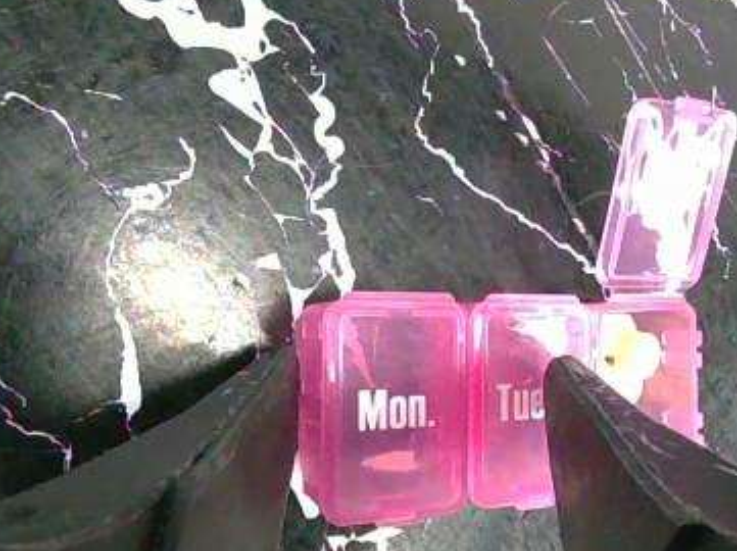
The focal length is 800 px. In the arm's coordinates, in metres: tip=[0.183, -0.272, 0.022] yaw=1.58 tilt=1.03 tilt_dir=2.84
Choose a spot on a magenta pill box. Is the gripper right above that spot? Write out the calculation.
Magenta pill box: at (421, 417)
Where the gripper would land: (417, 376)
Error right in the picture ≈ -0.003 m
Error up in the picture ≈ -0.006 m
Picture right, in the arm's axes = (cos(yaw), sin(yaw)) = (cos(1.58), sin(1.58)) = (-0.009, 1.000)
Picture up, in the arm's axes = (-sin(yaw), cos(yaw)) = (-1.000, -0.009)
Move = error right * picture right + error up * picture up = -0.003 * (-0.009, 1.000) + (-0.006) * (-1.000, -0.009) = (0.006, -0.003) m
New position = tip + move = (0.183, -0.272) + (0.006, -0.003) = (0.189, -0.275) m
Length of the move = sqrt(0.006^2 + (-0.003)^2) = 0.007 m
Lined up (within 0.02 m)? 0.007 < 0.02, so yes
